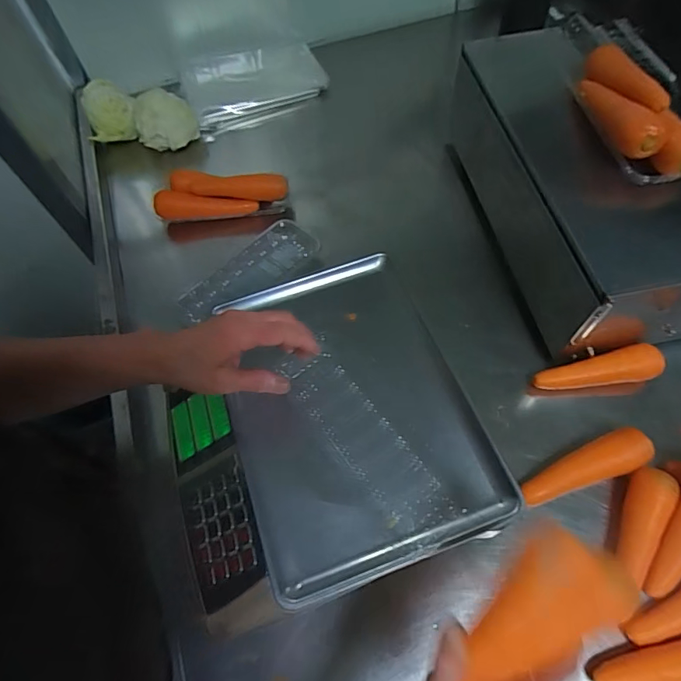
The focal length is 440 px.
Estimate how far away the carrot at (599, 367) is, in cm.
58.1
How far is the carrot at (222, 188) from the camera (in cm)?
73.7
